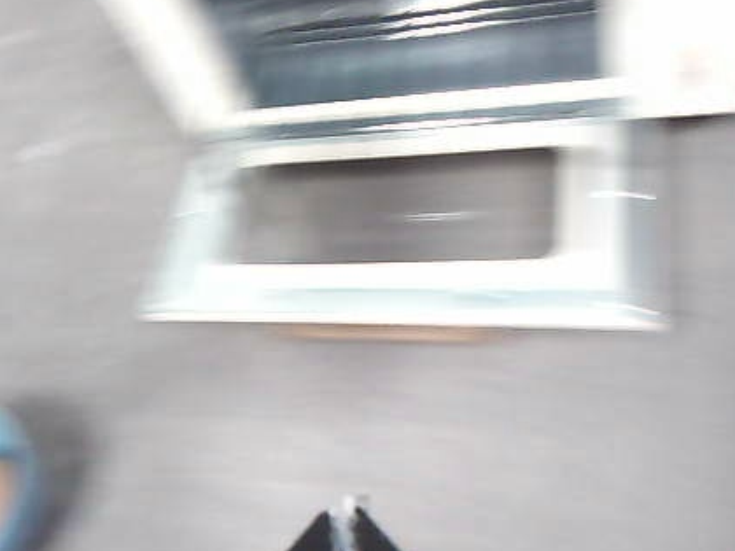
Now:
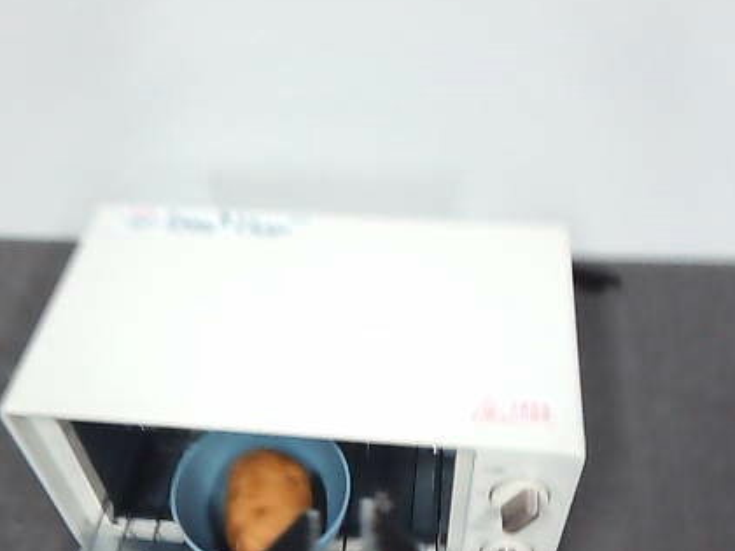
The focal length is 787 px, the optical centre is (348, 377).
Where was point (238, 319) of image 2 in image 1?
out of view
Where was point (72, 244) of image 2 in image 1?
out of view
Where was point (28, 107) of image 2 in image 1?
out of view
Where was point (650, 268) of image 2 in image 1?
out of view
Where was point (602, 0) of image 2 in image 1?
out of view
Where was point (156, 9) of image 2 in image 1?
out of view
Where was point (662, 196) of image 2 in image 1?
out of view
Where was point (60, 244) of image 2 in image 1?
out of view
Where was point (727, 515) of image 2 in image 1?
out of view
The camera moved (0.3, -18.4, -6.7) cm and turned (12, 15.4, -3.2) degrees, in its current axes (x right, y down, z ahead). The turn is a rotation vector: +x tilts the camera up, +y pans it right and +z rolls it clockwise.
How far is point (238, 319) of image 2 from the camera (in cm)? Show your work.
Match in image 1: out of view, so can't triangulate
Depth ≈ 52.9 cm
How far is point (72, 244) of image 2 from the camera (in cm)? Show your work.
Match in image 1: out of view, so can't triangulate
Depth ≈ 88.6 cm
